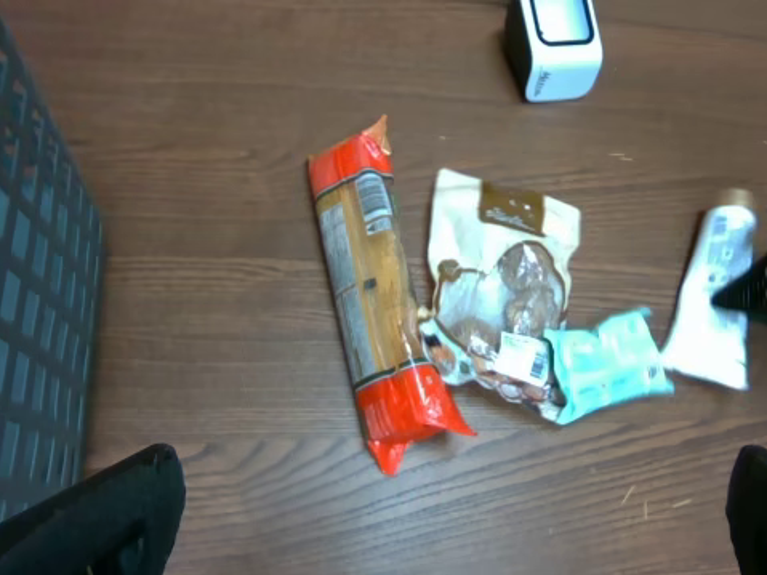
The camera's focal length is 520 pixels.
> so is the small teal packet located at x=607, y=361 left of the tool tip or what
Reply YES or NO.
NO.
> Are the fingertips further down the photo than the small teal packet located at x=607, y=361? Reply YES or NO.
YES.
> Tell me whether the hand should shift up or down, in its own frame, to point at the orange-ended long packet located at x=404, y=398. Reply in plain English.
To aim directly at the orange-ended long packet located at x=404, y=398, the end effector must shift, in its own frame, down.
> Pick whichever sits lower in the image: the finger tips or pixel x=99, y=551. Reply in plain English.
Pixel x=99, y=551 is lower in the image.
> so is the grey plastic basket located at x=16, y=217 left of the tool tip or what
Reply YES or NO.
YES.
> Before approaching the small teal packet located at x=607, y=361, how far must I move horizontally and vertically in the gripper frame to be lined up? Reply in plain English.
To line the gripper up with the small teal packet located at x=607, y=361 in its own frame, it should move 14.2 cm to the right and 18.7 cm down.
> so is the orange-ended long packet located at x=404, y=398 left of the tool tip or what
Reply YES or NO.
YES.
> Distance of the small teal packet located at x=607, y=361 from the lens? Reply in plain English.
The camera sees the small teal packet located at x=607, y=361 at a depth of 46.0 cm.
